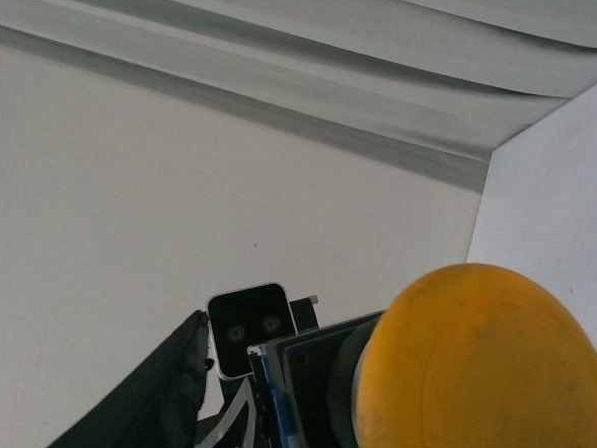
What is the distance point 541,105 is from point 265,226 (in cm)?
50.0

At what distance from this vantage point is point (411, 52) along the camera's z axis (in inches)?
20.89

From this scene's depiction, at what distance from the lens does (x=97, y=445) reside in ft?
0.200

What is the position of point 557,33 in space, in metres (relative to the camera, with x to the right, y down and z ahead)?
(0.291, -0.213, 0.444)

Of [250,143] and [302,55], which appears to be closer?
[302,55]

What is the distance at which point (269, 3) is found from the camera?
1.641 ft

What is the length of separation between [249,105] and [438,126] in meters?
0.360

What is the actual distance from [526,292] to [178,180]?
0.773 m

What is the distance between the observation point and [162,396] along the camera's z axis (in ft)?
0.239

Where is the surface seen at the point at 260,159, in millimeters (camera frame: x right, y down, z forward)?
(-73, -126, 789)

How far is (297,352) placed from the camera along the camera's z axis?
105 millimetres

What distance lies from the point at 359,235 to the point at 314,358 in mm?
685

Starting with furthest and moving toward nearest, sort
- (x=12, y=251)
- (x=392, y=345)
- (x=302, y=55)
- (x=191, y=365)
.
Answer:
(x=12, y=251)
(x=302, y=55)
(x=191, y=365)
(x=392, y=345)

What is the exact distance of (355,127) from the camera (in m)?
0.803

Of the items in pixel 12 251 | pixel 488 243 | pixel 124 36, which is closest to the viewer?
pixel 124 36

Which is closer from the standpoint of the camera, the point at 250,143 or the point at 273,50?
the point at 273,50

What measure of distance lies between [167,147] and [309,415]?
76.1cm

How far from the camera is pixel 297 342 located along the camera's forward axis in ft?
0.355

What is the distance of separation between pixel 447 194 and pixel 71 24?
0.736 metres

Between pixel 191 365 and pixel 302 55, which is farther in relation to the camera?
pixel 302 55

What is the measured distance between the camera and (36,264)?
77.1cm

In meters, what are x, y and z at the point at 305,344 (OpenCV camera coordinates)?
(0.002, 0.032, 0.106)

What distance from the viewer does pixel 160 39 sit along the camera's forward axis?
0.643 meters
